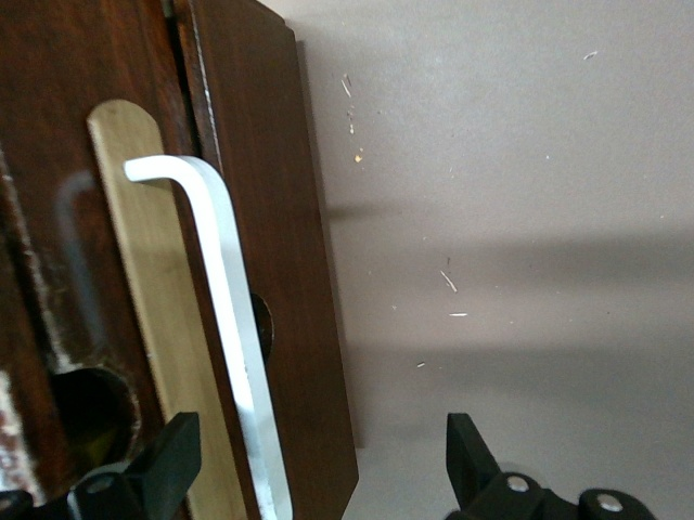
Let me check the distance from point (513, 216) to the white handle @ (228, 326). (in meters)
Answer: 0.183 m.
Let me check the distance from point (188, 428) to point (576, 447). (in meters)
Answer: 0.253 m.
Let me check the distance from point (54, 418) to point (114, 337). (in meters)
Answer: 0.028 m.
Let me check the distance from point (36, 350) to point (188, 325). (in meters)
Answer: 0.054 m.
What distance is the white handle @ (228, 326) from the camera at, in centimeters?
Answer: 15.1 cm.
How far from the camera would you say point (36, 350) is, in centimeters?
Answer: 11.7 cm.
